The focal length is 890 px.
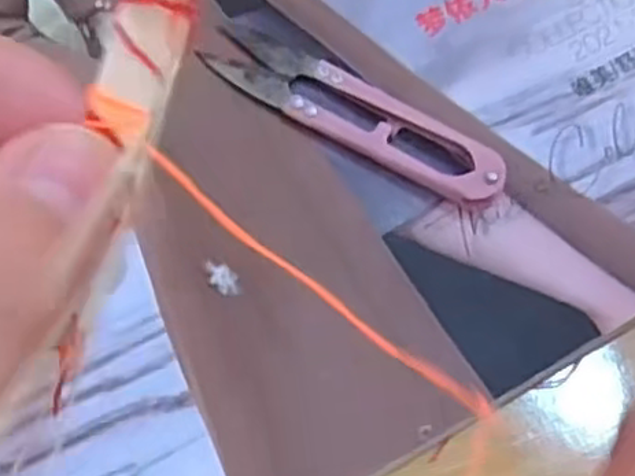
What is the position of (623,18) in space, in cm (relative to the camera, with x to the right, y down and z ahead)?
(9.9, -7.1, 29.2)

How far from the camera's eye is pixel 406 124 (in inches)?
10.63

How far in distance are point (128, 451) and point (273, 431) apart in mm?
38

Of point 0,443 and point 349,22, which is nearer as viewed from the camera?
point 0,443

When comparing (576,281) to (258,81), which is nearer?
(576,281)

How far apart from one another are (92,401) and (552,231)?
13.8 centimetres

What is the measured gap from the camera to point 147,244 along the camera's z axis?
0.255 m

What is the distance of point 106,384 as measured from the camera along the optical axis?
23.7cm

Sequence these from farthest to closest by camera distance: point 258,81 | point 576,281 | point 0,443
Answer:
point 258,81 > point 576,281 > point 0,443

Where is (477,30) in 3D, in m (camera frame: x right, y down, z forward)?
(0.052, -0.067, 0.291)

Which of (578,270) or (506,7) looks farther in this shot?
(506,7)

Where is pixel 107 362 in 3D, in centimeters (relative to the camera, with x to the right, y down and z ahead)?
(-5.7, 3.4, 23.9)

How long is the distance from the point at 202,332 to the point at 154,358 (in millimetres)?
15

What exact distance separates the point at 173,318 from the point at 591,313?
11.6 centimetres

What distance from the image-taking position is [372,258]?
0.255m

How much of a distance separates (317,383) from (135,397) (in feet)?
0.161

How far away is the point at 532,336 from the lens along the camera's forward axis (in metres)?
0.244

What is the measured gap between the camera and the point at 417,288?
25.1cm

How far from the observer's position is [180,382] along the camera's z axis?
24.0cm

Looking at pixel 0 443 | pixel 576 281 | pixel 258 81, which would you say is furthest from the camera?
pixel 258 81

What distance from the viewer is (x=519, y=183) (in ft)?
0.877

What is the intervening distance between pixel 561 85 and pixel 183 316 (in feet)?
0.452

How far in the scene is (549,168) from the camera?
269mm
